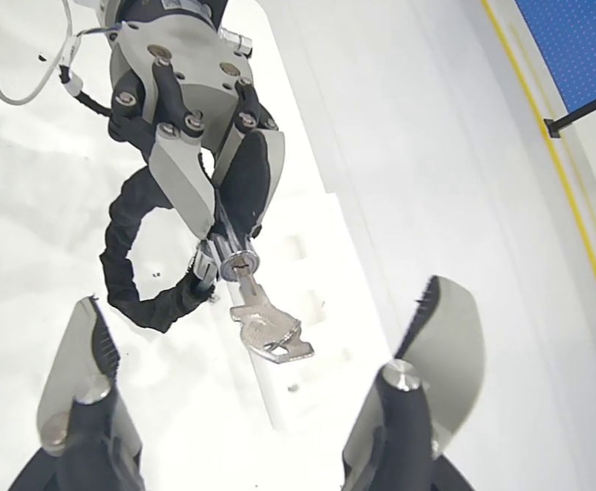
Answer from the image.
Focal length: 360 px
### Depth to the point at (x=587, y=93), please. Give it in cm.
Around 252.8 centimetres.

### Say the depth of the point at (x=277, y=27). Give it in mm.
Around 1560 millimetres.

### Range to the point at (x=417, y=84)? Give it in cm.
Around 196.9 centimetres.

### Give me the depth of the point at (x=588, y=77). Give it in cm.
Around 249.4 centimetres.

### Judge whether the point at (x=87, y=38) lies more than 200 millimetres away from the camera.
Yep.

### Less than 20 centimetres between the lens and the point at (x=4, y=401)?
Nope.

